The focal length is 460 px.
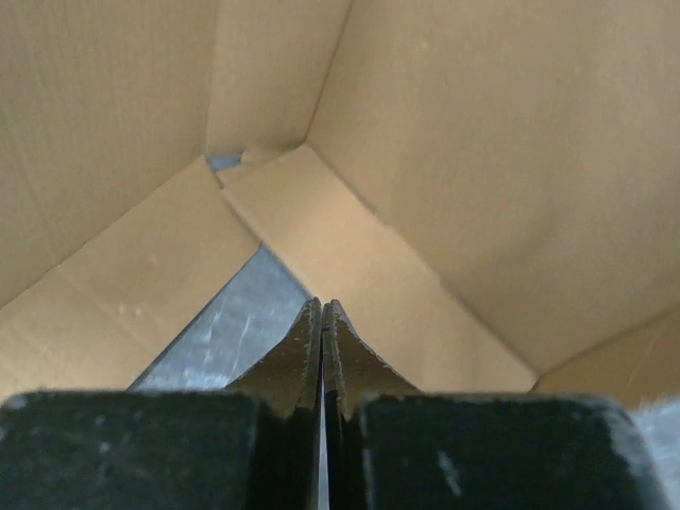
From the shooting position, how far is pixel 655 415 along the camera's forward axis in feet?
0.991

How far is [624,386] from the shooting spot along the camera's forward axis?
0.541 feet

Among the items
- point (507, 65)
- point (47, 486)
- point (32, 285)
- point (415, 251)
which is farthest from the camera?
point (415, 251)

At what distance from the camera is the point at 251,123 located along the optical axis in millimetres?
238

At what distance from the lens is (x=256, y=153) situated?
10.20 inches

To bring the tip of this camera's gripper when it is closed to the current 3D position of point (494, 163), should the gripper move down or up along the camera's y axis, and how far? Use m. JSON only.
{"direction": "up", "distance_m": 0.055}

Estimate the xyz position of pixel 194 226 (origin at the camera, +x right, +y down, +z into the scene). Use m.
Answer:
(-0.073, -0.014, 0.230)

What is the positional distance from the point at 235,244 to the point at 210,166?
0.156 ft

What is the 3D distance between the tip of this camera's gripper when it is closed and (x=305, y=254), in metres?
0.096

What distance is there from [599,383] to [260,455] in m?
0.183

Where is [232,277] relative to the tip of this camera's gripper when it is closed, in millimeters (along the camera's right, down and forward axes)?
(-48, -6, 78)

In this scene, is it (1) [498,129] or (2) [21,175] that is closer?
(2) [21,175]

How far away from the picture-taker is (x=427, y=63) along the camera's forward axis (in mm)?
187

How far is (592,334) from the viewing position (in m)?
0.198

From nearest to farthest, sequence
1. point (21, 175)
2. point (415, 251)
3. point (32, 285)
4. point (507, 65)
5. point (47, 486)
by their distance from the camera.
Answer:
point (47, 486), point (21, 175), point (507, 65), point (32, 285), point (415, 251)

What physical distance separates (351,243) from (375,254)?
0.015 metres

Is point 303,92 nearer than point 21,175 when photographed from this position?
No

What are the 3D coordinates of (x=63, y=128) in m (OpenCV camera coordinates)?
(-0.090, -0.041, 0.145)

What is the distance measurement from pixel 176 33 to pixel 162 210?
9.2 cm

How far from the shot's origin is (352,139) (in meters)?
0.240

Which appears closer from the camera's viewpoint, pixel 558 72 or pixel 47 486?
pixel 47 486

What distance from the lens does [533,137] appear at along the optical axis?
173 millimetres

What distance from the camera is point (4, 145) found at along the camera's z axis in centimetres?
13.0

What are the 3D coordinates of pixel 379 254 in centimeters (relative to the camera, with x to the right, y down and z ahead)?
(2.2, 0.0, 25.3)

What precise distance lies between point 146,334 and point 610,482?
202 mm

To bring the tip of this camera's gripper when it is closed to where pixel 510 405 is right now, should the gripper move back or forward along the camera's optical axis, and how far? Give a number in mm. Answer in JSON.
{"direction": "back", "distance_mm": 115}

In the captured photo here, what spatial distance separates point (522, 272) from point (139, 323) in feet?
0.568
